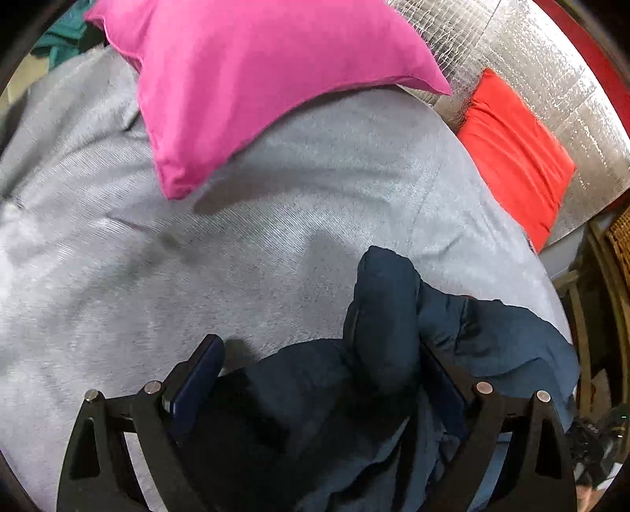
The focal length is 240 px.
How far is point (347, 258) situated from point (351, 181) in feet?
0.311

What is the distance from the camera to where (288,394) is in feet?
0.331

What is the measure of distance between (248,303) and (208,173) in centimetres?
8.4

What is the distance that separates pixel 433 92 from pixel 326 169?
0.762 ft

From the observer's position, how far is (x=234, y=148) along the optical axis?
133 millimetres

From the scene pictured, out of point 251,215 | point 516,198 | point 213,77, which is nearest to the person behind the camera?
point 213,77

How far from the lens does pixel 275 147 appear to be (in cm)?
21.7

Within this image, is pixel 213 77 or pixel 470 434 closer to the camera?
pixel 470 434

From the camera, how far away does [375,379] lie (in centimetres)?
9.5

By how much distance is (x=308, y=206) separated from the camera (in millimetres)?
178

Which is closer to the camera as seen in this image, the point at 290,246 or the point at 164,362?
the point at 164,362

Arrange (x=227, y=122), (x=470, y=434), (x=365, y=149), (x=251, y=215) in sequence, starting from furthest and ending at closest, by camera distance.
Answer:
(x=365, y=149)
(x=251, y=215)
(x=227, y=122)
(x=470, y=434)

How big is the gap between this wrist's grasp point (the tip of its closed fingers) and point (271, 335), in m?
0.024

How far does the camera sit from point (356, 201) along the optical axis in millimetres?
213

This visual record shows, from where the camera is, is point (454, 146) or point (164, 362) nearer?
point (164, 362)

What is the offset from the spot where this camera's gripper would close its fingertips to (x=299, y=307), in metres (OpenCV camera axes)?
(-0.009, -0.012, 0.015)

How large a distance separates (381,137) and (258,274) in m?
0.199

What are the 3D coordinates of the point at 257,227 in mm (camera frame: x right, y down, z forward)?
(-37, -28, 154)

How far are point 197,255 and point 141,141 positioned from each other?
15.1cm

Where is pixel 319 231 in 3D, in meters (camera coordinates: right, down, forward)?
(0.004, -0.028, 0.175)

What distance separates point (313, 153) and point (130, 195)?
173 mm

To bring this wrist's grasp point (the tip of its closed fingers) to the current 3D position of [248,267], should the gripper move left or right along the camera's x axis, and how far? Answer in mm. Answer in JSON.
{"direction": "left", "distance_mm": 40}

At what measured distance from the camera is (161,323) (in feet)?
0.366

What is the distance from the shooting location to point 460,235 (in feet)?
0.854

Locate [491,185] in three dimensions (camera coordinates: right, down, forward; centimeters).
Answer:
(38.6, -18.5, 40.0)

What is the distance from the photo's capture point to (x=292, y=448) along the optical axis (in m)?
0.086

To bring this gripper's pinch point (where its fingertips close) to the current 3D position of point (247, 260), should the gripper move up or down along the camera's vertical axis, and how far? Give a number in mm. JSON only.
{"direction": "up", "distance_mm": 41}
